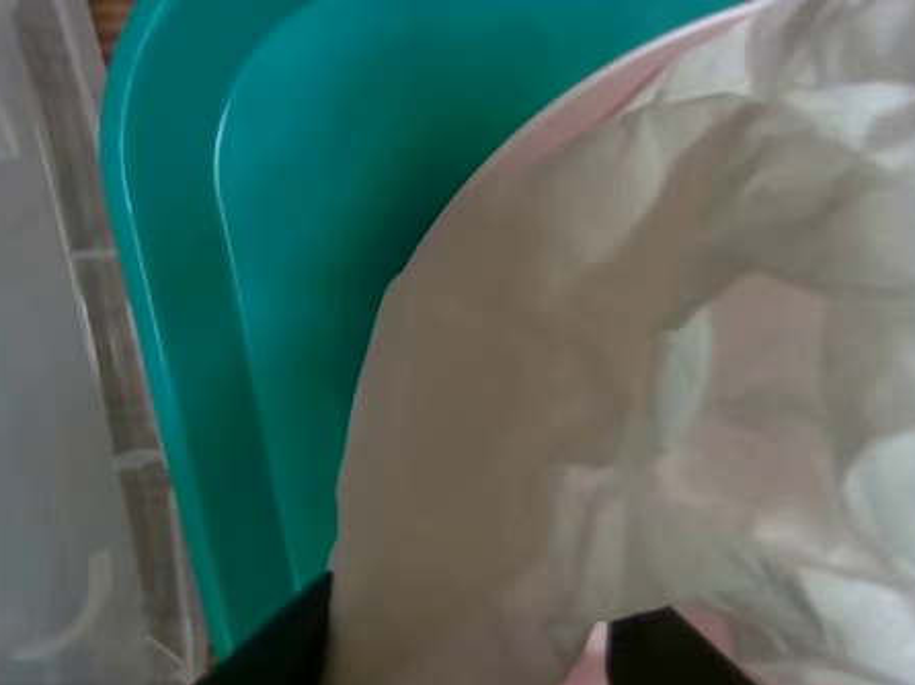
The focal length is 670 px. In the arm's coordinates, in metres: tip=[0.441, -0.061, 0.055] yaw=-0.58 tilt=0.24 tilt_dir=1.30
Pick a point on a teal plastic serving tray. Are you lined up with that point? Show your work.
Teal plastic serving tray: at (306, 115)
Where the gripper would land: (497, 466)
Gap right in the picture ~ -0.040 m
Gap up in the picture ~ 0.073 m
Picture right, in the arm's axes = (cos(yaw), sin(yaw)) = (cos(-0.58), sin(-0.58)) = (0.836, -0.548)
Picture up, in the arm's axes = (-sin(yaw), cos(yaw)) = (0.548, 0.836)
Move = gap right * picture right + gap up * picture up = -0.040 * (0.836, -0.548) + 0.073 * (0.548, 0.836) = (0.007, 0.083) m
Goal = tip + move = (0.441, -0.061) + (0.007, 0.083) = (0.448, 0.022) m
Length of the move = sqrt(0.007**2 + 0.083**2) = 0.083 m
Lined up (within 0.02 m)? 0.083 >= 0.02, so no
